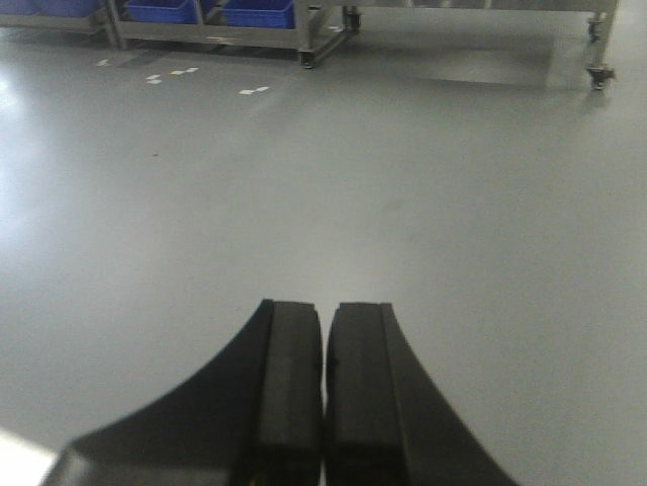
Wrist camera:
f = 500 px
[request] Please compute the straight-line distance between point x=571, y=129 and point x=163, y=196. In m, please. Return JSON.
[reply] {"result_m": 1.58}
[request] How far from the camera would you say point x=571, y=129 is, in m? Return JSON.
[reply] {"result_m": 1.98}
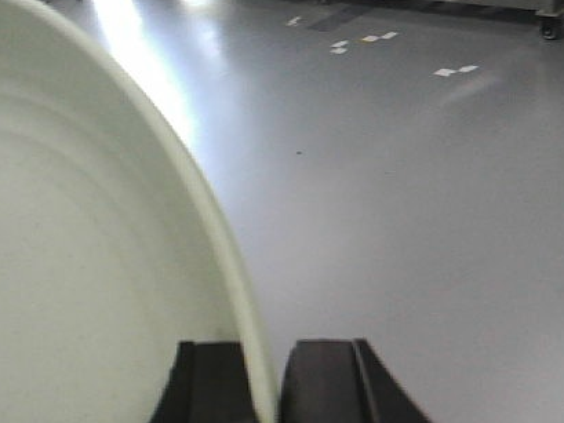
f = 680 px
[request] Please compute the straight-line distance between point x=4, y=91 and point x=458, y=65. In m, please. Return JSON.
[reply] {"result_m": 2.54}
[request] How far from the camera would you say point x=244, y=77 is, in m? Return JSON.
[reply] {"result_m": 2.91}
